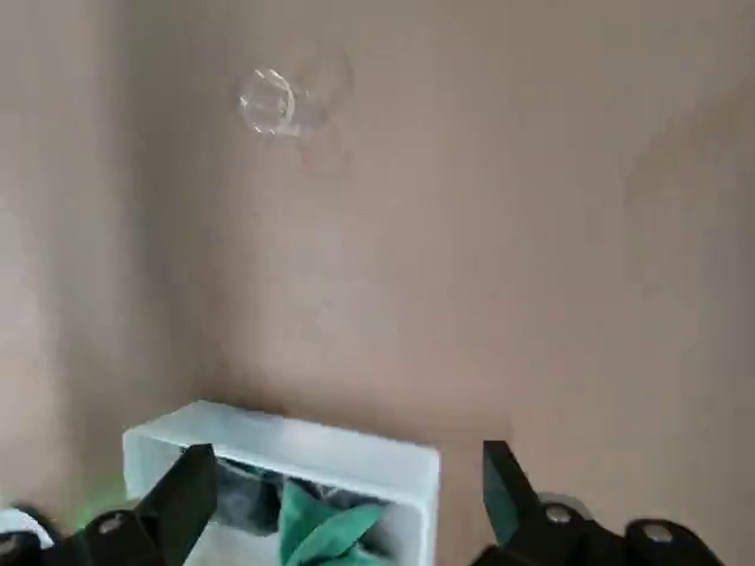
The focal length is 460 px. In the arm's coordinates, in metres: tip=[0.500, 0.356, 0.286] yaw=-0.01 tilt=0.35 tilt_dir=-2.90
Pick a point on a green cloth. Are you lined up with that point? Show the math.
Green cloth: at (321, 535)
Where the gripper would land: (475, 283)
Offset right in the picture ≈ -0.136 m
Offset up in the picture ≈ -0.255 m
Picture right, in the arm's axes = (cos(yaw), sin(yaw)) = (cos(-0.01), sin(-0.01)) = (1.000, -0.010)
Picture up, in the arm's axes = (-sin(yaw), cos(yaw)) = (0.010, 1.000)
Move = offset right × picture right + offset up × picture up = -0.136 × (1.000, -0.010) + (-0.255) × (0.010, 1.000) = (-0.139, -0.254) m
Goal = tip + move = (0.500, 0.356) + (-0.139, -0.254) = (0.361, 0.102) m
Length of the move = √((-0.139)² + (-0.254)²) = 0.290 m
Lined up (within 0.02 m)? 0.290 ≥ 0.02, so no
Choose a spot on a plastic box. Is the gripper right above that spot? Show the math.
Plastic box: at (394, 472)
Where the gripper would land: (475, 283)
Offset right in the picture ≈ -0.061 m
Offset up in the picture ≈ -0.172 m
Picture right, in the arm's axes = (cos(yaw), sin(yaw)) = (cos(-0.01), sin(-0.01)) = (1.000, -0.010)
Picture up, in the arm's axes = (-sin(yaw), cos(yaw)) = (0.010, 1.000)
Move = offset right × picture right + offset up × picture up = -0.061 × (1.000, -0.010) + (-0.172) × (0.010, 1.000) = (-0.063, -0.171) m
Goal = tip + move = (0.500, 0.356) + (-0.063, -0.171) = (0.437, 0.185) m
Length of the move = √((-0.063)² + (-0.171)²) = 0.182 m
Lined up (within 0.02 m)? 0.182 ≥ 0.02, so no
